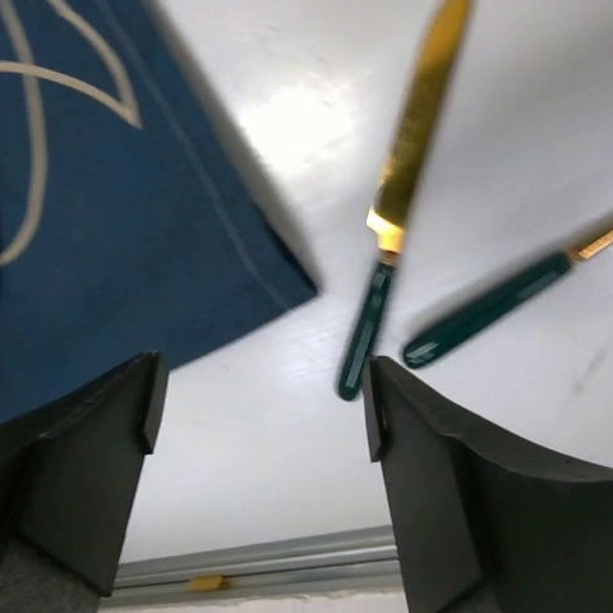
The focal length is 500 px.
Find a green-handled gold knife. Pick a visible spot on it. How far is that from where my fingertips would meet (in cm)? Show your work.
Where the fingertips would meet: at (262, 367), depth ~ 14.9 cm
Green-handled gold knife: at (439, 51), depth ~ 18.9 cm
Forward = object depth - fingertip depth = 18.9 - 14.9 = 4.0 cm
Right of the fingertips ~ 6.6 cm
Down from the fingertips ~ -11.5 cm
Total distance = sqrt(forward**2 + right**2 + down**2) = sqrt(4.0**2 + 6.6**2 + (-11.5)**2) = 13.8 cm
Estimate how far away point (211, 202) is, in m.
0.234
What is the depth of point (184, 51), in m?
0.217
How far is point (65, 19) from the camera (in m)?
0.223
